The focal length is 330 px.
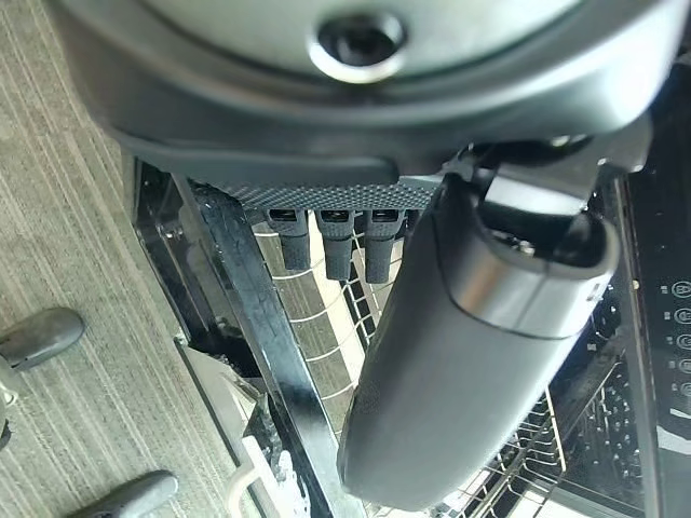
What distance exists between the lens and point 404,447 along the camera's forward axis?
0.077 m

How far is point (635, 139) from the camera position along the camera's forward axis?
58mm

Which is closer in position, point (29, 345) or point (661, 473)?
point (661, 473)

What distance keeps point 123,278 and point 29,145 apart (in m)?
0.242

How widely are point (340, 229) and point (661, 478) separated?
47.3 centimetres

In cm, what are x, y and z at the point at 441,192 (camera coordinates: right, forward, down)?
(1.6, 6.4, -1.5)

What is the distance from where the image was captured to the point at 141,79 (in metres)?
0.048

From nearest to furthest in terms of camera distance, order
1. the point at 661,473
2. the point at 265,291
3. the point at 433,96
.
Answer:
the point at 433,96
the point at 265,291
the point at 661,473

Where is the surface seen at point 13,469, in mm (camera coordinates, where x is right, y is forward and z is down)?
(-554, 508, 319)

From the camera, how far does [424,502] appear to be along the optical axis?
0.085 metres

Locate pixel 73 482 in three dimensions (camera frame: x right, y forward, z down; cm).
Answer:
(-48.8, 55.2, 36.2)

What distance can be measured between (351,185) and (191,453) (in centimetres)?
77.1

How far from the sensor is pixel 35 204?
0.510 meters

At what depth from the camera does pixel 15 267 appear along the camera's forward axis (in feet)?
1.667

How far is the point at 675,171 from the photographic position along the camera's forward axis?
9.85 inches

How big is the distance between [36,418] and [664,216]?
2.832ft

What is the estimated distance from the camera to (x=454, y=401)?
6.8cm

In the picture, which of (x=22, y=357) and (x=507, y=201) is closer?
(x=507, y=201)

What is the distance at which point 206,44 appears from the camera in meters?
0.046

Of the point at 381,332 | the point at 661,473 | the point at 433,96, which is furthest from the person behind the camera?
the point at 661,473

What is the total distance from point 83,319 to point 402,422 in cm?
67.4

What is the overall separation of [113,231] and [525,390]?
685 millimetres

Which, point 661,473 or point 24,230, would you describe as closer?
point 661,473
